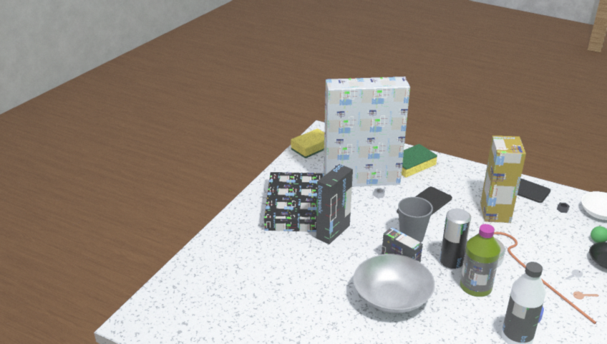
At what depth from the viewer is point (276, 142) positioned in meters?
3.19

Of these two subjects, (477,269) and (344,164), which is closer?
(477,269)

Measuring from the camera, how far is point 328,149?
5.710 feet

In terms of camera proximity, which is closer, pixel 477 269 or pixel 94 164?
pixel 477 269

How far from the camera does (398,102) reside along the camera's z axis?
5.520 feet

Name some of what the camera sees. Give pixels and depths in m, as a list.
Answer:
- box [333,203]: 1.564 m

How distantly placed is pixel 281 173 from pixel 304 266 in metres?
0.32

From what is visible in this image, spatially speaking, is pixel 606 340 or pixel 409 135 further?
pixel 409 135

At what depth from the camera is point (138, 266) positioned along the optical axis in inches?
97.66

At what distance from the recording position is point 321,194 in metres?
1.55

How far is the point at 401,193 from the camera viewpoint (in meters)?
1.79

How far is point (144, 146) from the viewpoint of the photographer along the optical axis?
10.363 feet

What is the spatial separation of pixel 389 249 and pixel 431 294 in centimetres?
17.0

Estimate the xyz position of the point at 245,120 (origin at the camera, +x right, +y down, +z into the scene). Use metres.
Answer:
(-0.277, -0.250, 3.366)

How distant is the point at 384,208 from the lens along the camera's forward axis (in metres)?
1.73

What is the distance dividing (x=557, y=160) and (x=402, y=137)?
1601mm

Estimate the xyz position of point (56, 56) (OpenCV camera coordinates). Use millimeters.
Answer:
(-1266, -594, 3593)

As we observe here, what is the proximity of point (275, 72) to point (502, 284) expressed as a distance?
2494 millimetres
